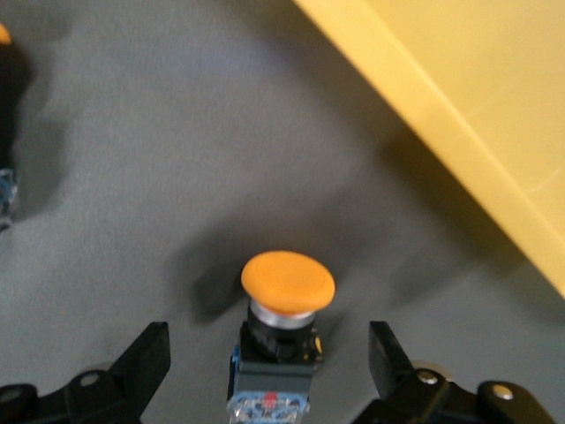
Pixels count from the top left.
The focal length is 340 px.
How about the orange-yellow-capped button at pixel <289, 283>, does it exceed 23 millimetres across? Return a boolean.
True

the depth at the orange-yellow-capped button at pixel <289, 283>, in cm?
13.5 centimetres.

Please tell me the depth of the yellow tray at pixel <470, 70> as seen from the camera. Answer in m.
0.139 metres.

